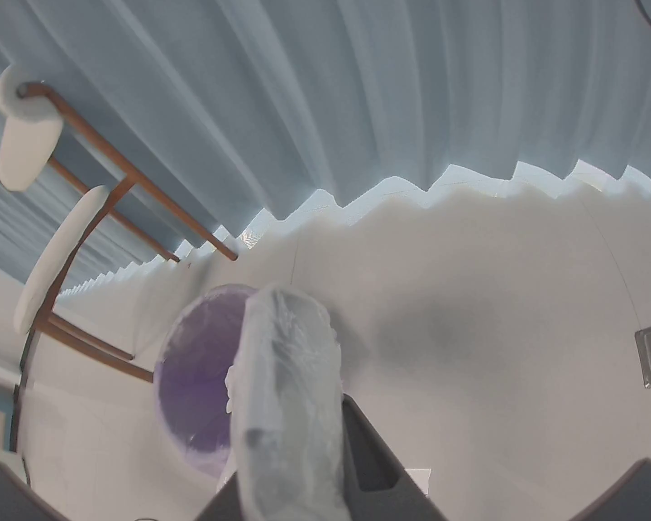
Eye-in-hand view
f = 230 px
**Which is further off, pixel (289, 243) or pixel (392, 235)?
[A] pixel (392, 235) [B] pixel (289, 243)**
B

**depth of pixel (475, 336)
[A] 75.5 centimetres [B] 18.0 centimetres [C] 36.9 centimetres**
C

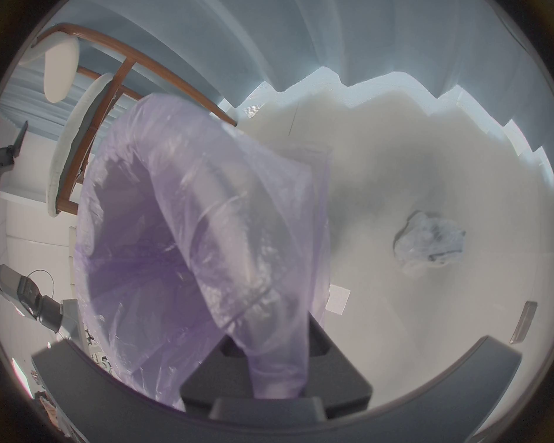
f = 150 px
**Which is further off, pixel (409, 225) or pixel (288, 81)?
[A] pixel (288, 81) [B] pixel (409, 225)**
A

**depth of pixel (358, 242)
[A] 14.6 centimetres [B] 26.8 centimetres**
B

